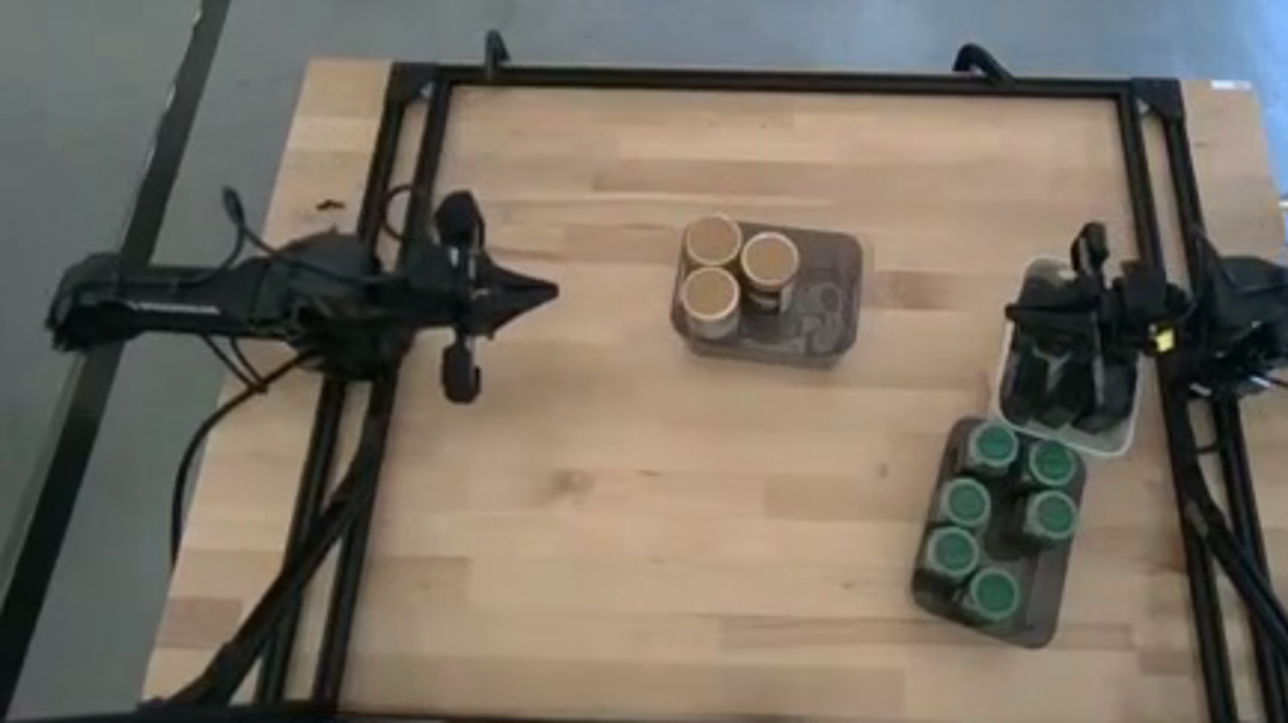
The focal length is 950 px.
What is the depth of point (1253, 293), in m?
0.79
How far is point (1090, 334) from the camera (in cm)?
84.7
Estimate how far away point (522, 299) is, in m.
0.88
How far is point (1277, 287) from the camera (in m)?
0.79
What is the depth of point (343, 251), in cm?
79.3
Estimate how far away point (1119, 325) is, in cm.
85.2
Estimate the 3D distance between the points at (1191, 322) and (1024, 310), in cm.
14.6
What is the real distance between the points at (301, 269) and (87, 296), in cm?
25.3
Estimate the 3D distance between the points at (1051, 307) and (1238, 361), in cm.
19.8
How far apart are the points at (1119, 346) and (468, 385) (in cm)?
58.7
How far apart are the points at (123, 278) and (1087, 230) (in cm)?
89.9
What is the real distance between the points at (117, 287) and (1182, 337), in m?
0.97
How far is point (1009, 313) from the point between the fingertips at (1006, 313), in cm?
0.4
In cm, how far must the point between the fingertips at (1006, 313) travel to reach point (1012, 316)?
0.8
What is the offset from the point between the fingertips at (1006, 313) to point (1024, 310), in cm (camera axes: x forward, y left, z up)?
-0.5, -1.5, 0.3
